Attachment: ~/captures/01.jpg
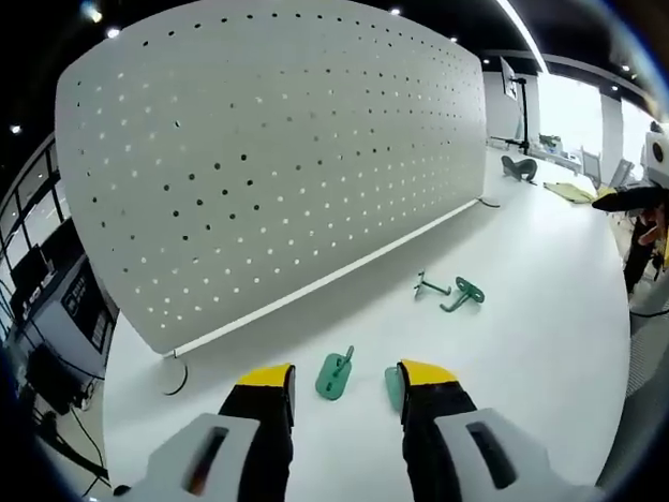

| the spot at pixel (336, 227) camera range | 27.6 cm |
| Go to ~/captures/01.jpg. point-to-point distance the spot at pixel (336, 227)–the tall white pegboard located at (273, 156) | 11.6 cm |
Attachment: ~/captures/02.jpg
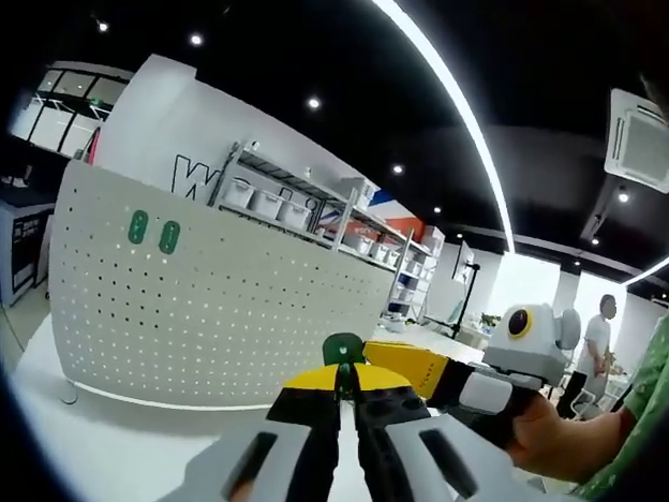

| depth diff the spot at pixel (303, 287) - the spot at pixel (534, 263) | -345.1 cm |
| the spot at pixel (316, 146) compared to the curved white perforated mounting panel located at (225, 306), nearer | the curved white perforated mounting panel located at (225, 306) |
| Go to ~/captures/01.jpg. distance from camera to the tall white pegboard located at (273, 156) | 20.1 cm |
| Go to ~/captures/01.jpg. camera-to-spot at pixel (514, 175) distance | 62.2 cm |
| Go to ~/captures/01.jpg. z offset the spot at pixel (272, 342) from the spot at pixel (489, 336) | 4.5 cm |
